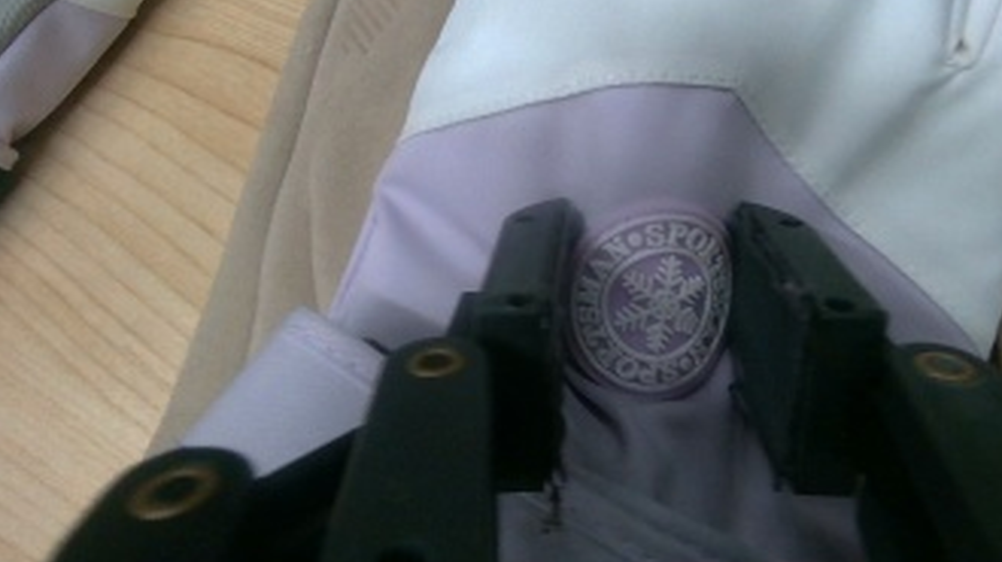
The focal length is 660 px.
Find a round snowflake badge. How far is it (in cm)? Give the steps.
Position in the image: (651, 302)
Edges: (651, 217), (651, 393)
Size in the image = 393 - 217 = 176 px
Physical size ~ 2.5 cm
Depth = focal length * physical size / size in the image = 660 * 2.5 / 176 = 9.4 cm
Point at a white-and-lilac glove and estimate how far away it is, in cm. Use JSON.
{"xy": [730, 62], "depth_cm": 9.6}
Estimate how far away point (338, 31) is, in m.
0.166
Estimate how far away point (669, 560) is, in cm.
8.0
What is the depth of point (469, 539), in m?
0.046
